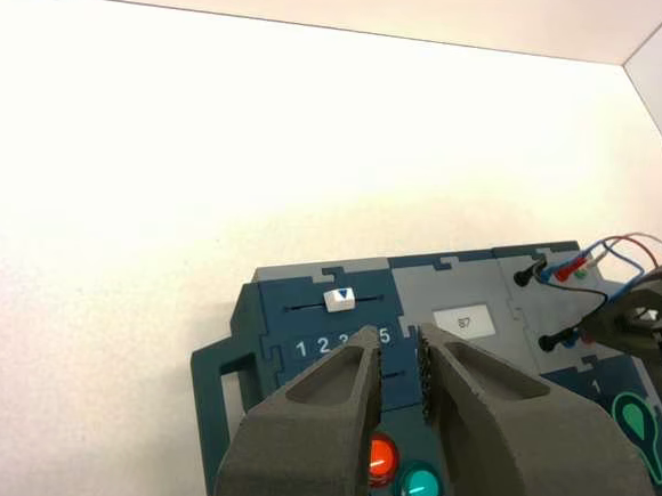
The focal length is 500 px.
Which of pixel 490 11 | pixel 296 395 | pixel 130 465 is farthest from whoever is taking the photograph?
pixel 490 11

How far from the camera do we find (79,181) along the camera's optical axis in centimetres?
38.6

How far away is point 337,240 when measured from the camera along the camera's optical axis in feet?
1.423

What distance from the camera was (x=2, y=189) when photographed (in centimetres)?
36.5

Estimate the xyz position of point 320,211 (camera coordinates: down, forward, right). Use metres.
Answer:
(-0.032, 0.442, -0.009)

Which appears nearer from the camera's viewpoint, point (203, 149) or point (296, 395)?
point (296, 395)

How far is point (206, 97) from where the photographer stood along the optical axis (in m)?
0.463

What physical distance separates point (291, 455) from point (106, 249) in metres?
0.335

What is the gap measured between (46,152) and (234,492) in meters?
0.393

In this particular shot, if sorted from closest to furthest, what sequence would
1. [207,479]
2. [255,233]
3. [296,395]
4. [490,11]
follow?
[296,395], [207,479], [255,233], [490,11]

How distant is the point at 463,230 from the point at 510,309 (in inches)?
4.90

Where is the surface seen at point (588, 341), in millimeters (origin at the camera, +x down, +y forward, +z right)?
(77, 389, 212)

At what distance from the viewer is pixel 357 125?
0.508 metres

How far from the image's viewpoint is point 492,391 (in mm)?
89

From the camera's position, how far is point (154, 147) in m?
0.421

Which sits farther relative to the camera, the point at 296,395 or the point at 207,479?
the point at 207,479

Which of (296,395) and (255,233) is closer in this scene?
(296,395)

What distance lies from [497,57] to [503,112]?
0.101 m

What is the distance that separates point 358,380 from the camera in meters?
0.098

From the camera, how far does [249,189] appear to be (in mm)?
430

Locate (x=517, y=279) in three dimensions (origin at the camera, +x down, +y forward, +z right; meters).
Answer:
(0.026, 0.397, 0.154)

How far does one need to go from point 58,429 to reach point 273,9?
44.4cm

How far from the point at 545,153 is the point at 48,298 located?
1.753 ft
